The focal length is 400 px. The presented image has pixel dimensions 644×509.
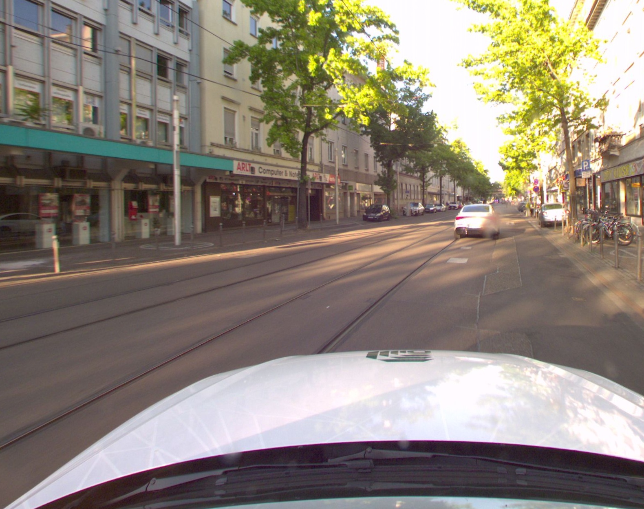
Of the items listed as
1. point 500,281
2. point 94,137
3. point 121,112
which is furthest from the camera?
point 121,112

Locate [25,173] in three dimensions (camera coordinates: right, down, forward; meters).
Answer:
(-10.28, -2.99, 15.95)

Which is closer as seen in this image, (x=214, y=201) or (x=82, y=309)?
(x=82, y=309)

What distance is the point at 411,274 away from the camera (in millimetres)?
8221

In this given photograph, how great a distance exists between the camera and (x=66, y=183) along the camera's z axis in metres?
16.9

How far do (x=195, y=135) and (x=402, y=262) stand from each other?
54.0 feet

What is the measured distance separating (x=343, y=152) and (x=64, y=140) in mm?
28612

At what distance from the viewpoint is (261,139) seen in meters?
27.5

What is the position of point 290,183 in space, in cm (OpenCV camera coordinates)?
(-219, -539, 3068)

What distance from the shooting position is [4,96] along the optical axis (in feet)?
49.9

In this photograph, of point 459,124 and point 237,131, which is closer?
point 237,131

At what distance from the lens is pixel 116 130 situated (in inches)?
720

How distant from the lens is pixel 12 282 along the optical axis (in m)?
10.4

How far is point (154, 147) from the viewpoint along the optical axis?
675 inches

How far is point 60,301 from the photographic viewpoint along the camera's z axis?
300 inches

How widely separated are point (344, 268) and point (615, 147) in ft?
73.9

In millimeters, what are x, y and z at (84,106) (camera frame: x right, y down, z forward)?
(-9600, -6148, 17775)

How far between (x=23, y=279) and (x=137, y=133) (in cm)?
1161

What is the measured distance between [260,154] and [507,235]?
17215 millimetres

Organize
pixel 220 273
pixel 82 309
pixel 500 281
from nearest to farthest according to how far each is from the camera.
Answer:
1. pixel 82 309
2. pixel 500 281
3. pixel 220 273

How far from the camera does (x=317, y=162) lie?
1364 inches

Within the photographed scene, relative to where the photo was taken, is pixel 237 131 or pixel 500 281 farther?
pixel 237 131

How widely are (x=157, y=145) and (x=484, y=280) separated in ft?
57.4
